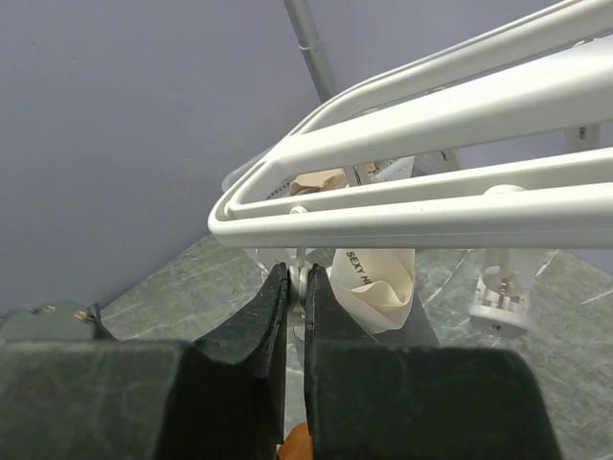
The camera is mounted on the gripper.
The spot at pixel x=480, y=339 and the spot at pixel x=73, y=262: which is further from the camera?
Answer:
the spot at pixel x=73, y=262
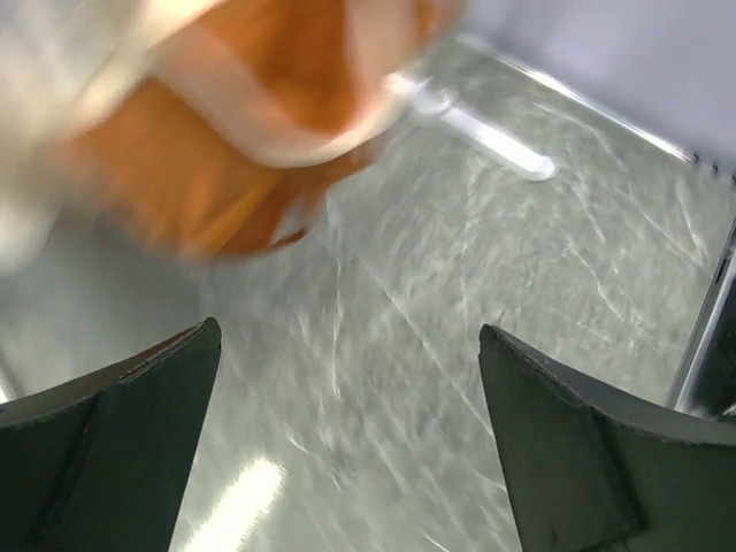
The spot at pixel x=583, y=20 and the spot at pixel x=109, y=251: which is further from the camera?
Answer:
the spot at pixel x=583, y=20
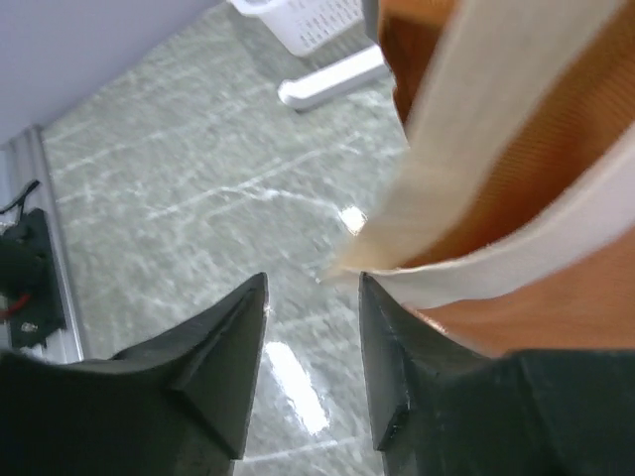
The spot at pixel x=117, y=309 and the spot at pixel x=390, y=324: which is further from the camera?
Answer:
the spot at pixel x=117, y=309
